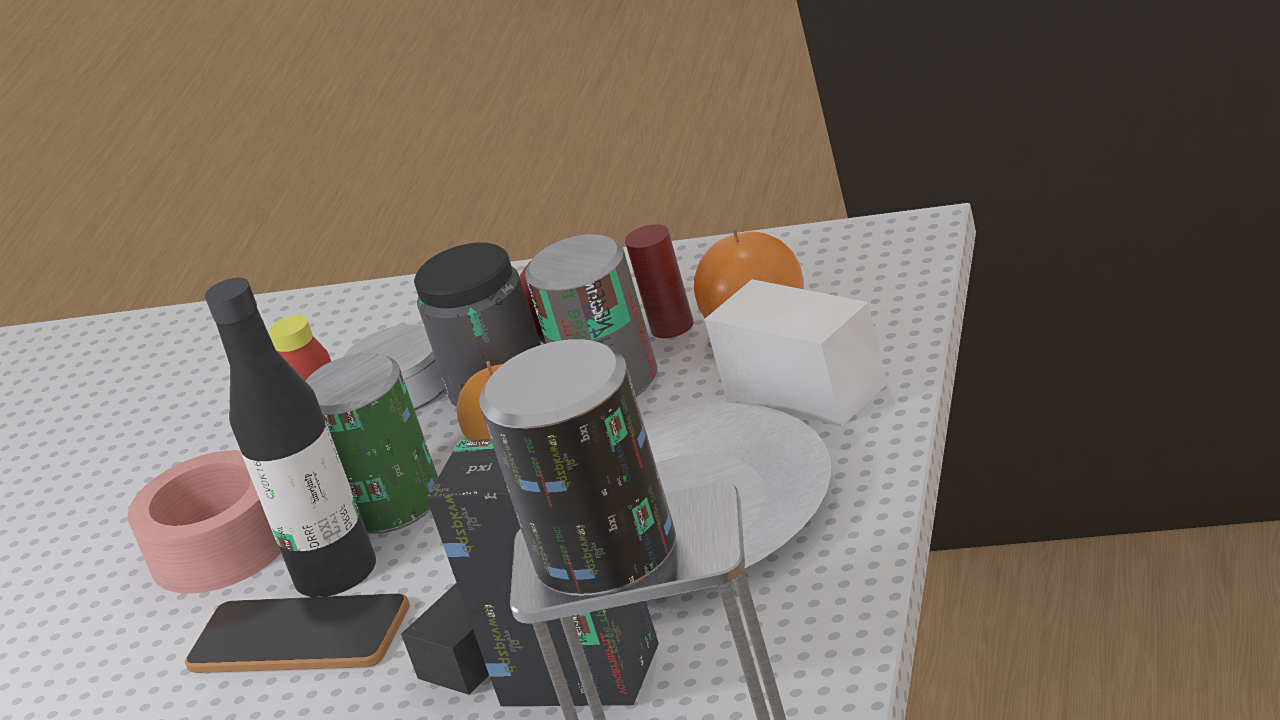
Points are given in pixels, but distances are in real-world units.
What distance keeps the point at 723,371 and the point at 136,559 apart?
449 mm

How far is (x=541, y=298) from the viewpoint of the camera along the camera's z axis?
179.7 centimetres

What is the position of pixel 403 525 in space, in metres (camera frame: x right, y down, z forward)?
(-0.167, 0.117, 1.761)

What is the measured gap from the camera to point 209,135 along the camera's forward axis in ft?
15.07

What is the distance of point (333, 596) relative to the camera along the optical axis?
1699 mm

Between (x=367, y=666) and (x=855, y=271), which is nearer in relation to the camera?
(x=367, y=666)

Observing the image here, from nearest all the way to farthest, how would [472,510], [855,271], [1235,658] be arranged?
[472,510] < [855,271] < [1235,658]

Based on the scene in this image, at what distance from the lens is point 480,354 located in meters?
1.84

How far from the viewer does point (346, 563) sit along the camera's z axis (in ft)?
5.60

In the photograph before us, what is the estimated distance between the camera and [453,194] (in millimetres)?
4119

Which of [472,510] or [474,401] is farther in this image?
[474,401]

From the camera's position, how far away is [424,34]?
4751 mm

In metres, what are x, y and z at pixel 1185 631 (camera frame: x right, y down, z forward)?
(0.594, 0.296, 2.720)

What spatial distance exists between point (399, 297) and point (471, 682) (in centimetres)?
55.9

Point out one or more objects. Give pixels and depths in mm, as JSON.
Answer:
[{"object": "bottle", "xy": [289, 453], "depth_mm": 1657}, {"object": "can", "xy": [376, 438], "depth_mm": 1725}]

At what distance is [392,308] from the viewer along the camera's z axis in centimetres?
205.5

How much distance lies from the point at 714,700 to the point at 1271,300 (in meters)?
1.36

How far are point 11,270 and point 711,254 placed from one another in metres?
2.71
